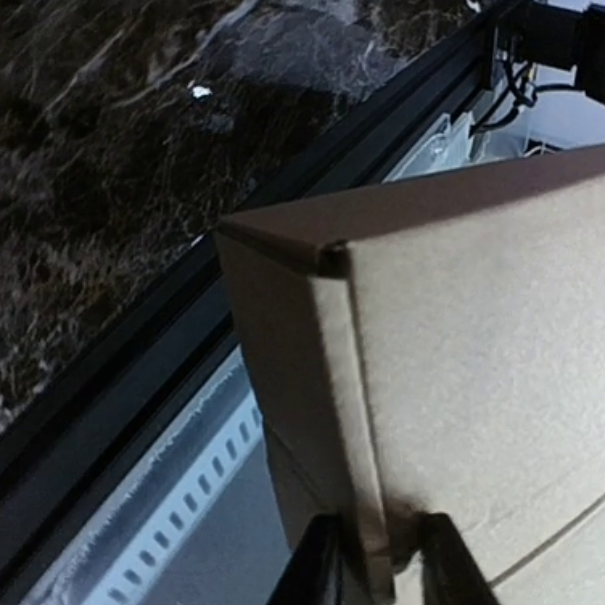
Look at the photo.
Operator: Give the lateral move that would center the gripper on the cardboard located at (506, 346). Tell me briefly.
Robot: Looks like 20 mm right.
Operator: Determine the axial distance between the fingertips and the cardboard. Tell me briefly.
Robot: I'd say 17 mm.
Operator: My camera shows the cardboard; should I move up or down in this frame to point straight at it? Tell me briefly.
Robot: Go up to aim at the cardboard.
